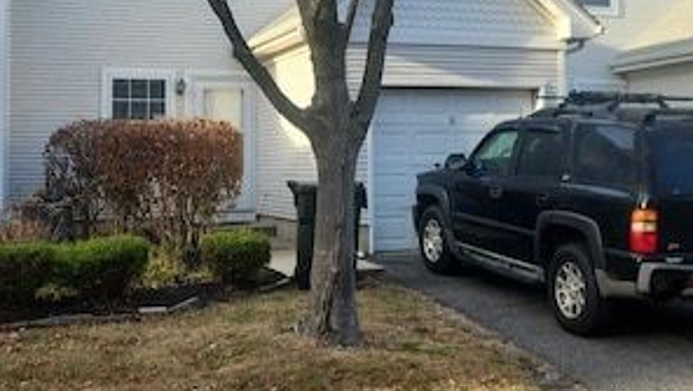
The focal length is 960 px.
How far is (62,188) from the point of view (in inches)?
488

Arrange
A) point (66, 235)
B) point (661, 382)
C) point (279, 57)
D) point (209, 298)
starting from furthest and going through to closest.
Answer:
point (279, 57) → point (66, 235) → point (209, 298) → point (661, 382)

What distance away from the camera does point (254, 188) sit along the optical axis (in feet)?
49.8

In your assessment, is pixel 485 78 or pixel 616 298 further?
pixel 485 78

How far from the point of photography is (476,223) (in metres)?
10.2

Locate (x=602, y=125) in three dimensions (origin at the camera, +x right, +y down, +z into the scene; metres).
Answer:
(2.30, -0.63, 8.41)

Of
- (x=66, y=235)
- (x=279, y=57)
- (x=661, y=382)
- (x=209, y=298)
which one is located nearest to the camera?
(x=661, y=382)

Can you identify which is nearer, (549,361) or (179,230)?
(549,361)

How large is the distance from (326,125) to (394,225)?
5.94 meters

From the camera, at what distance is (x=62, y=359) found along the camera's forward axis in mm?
7532

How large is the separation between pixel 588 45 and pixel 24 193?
9.72m

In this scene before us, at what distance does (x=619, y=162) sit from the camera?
7.99m

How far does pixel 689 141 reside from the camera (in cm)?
780

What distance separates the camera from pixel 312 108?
24.7ft

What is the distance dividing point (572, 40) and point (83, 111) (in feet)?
24.1

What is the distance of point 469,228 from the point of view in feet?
33.9

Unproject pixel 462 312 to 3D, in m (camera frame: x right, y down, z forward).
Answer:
(1.12, 1.12, 9.26)

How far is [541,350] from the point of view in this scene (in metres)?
8.00

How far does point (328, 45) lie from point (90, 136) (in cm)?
516

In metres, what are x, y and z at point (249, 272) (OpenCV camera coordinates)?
(-0.99, 0.79, 10.16)

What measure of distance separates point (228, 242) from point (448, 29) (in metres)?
4.98

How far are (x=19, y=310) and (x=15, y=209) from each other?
3206mm

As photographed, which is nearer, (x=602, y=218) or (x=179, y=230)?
(x=602, y=218)
